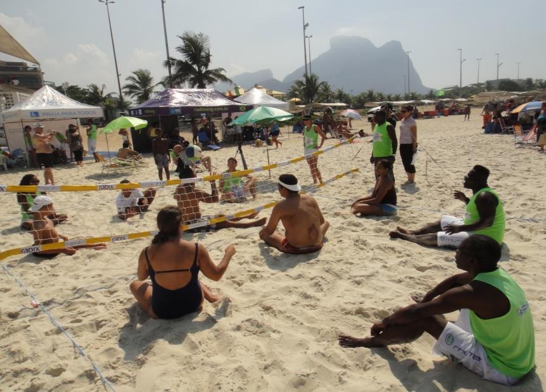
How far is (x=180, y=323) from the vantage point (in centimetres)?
285

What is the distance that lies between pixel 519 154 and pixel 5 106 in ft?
76.8

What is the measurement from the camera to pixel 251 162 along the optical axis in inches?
458

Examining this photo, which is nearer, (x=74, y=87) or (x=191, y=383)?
(x=191, y=383)

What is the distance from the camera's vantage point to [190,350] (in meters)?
2.51

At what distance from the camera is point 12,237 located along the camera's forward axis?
17.1 ft

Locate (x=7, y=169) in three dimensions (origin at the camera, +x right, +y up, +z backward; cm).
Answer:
(-903, 91, -1240)

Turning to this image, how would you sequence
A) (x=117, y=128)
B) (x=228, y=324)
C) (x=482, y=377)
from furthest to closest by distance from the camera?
(x=117, y=128)
(x=228, y=324)
(x=482, y=377)

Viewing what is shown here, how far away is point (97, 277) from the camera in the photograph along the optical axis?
376 cm

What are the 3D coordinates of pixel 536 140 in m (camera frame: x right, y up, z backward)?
(8.44, 1.77, -11.67)

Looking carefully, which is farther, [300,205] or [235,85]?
[235,85]

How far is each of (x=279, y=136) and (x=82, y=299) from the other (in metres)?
19.2

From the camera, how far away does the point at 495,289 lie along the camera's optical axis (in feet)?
6.40

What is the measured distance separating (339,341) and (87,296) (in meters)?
2.32

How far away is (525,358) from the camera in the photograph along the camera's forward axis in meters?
2.01

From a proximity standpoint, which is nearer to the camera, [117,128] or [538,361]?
[538,361]

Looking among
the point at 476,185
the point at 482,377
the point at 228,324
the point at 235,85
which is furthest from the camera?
the point at 235,85

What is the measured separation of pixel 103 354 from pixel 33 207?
3.13 metres

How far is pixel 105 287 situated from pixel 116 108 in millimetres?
44386

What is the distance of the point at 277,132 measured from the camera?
18.5 meters

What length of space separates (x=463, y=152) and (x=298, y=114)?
24.6m

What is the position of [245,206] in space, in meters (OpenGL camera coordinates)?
(-0.48, -0.19, -6.35)

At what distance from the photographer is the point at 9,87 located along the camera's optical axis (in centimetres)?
2527
